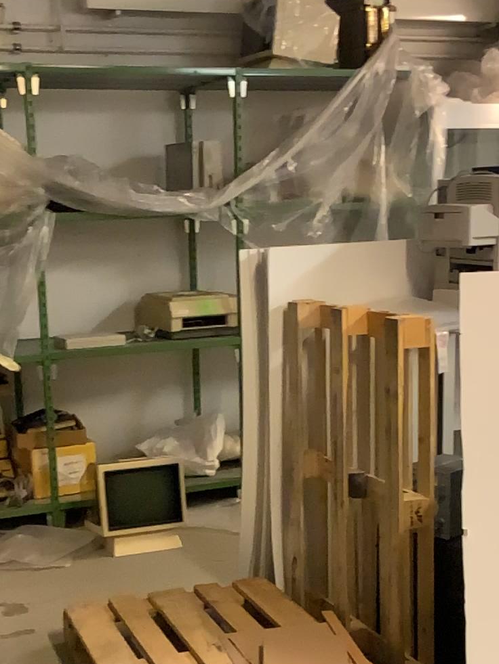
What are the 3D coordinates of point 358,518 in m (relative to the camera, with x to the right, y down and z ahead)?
(0.38, 0.64, 3.71)

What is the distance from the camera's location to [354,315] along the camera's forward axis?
3.62 metres

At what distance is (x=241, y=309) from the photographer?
4.04m

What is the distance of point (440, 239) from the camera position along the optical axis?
155 inches

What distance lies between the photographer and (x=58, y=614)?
398 centimetres

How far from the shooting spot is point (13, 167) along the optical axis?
500 centimetres

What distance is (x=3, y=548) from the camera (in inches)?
189

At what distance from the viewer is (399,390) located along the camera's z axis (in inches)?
141

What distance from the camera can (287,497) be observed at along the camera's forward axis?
413 centimetres

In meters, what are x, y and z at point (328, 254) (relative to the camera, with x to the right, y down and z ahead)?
(0.29, -0.28, 4.05)

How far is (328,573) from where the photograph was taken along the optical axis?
3.88 meters
